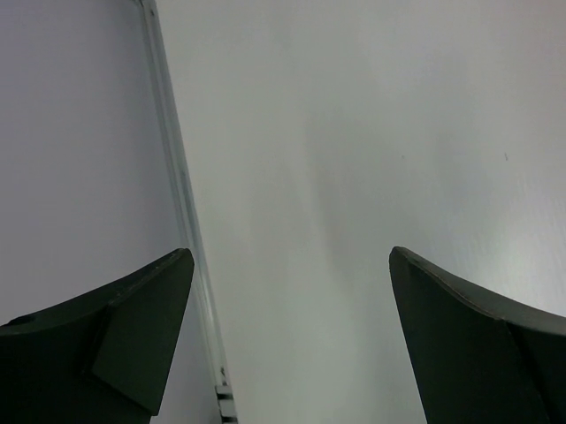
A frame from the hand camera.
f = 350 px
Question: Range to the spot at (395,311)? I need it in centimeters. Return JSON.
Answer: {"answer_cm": 33.6}

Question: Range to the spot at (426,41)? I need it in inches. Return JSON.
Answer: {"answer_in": 12.7}

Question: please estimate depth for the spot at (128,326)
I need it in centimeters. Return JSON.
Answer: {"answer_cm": 9.2}

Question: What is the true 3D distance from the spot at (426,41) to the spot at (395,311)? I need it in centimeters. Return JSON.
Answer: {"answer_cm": 25.9}

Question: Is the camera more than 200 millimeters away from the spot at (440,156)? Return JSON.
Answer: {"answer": true}

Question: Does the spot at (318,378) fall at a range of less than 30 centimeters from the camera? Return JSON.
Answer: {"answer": false}

